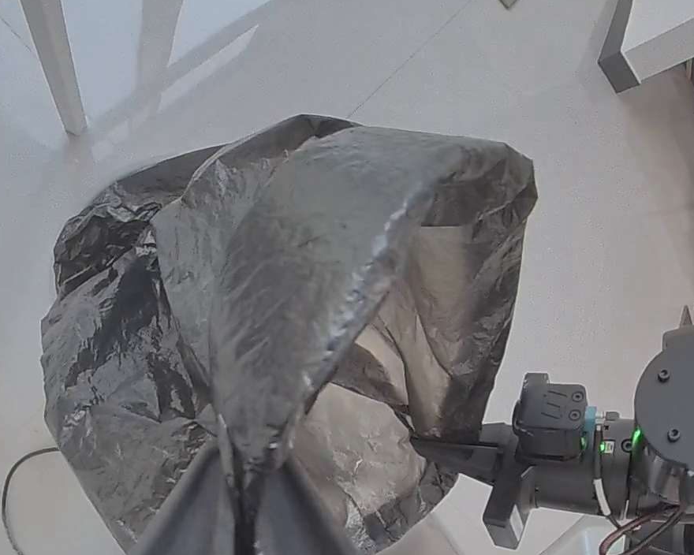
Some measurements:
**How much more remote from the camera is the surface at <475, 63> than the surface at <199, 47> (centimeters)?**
32.3 cm

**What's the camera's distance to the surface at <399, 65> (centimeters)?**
77.0 cm

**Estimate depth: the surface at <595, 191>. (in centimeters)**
111.5 cm

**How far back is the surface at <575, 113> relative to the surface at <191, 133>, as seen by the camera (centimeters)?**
54.1 cm

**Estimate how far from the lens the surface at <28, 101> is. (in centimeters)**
43.0 cm

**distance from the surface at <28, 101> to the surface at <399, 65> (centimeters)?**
68.3 cm

